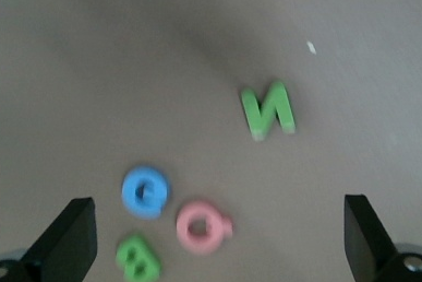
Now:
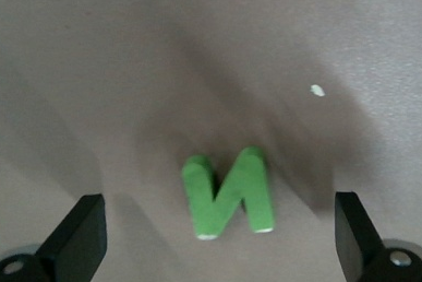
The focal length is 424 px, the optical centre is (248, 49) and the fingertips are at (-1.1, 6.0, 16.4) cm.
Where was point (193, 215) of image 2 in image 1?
[250, 123]
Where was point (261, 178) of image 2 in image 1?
[285, 98]
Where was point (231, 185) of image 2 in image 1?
[269, 103]
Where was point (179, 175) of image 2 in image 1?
[239, 100]
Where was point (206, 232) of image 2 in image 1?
[258, 135]
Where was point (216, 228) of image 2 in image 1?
[263, 133]
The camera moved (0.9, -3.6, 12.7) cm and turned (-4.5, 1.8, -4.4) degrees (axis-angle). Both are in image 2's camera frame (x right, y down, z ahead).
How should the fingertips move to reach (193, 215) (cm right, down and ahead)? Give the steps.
In image 1: (250, 123)
Lens distortion: small
With the camera's turn undone = (250, 123) rotated by (4.5, -1.8, 4.4) degrees = (232, 89)
Shift in y = 89 - 215 = -126 px
Pixels from centre = 89 - 49 = 40 px
Depth = (focal length * move down - pixels from centre * move ahead) / shift = (424 * (-3.6) - 40 * 12.7) / (-126) = (-1526.4 - 508) / (-126) = -2034.4 / (-126) = 16.1 cm
Right of the camera = (x - centre x) * depth / focal length = (193 - 248) * 16.1 / 424 = -2.1 cm
Down from the camera = (y - centre y) * depth / focal length = (215 - 49) * 16.1 / 424 = 6.3 cm
From the fingertips = (right, down, depth) - fingertips = (-2.1, 6.3, 16.1) - (-1.1, 6.0, 16.4) = (-1.0, 0.3, -0.3) cm
Is that point where the fingertips would close? yes
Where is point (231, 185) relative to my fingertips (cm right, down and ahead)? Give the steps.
In image 1: (269, 103)
Lens distortion: small
With the camera's turn undone = (269, 103) rotated by (4.5, -1.8, 4.4) degrees = (253, 70)
Shift in y = 70 - 185 = -115 px
Pixels from centre = 70 - 49 = 21 px
Depth = (focal length * move down - pixels from centre * move ahead) / shift = (424 * (-3.6) - 21 * 12.7) / (-115) = (-1526.4 - 266.7) / (-115) = -1793.1 / (-115) = 15.6 cm
Right of the camera = (x - centre x) * depth / focal length = (231 - 248) * 15.6 / 424 = -0.6 cm
Down from the camera = (y - centre y) * depth / focal length = (185 - 49) * 15.6 / 424 = 5.0 cm
From the fingertips = (right, down, depth) - fingertips = (-0.6, 5.0, 15.6) - (-1.1, 6.0, 16.4) = (0.5, -1.0, -0.8) cm
Is that point where the fingertips would close? yes
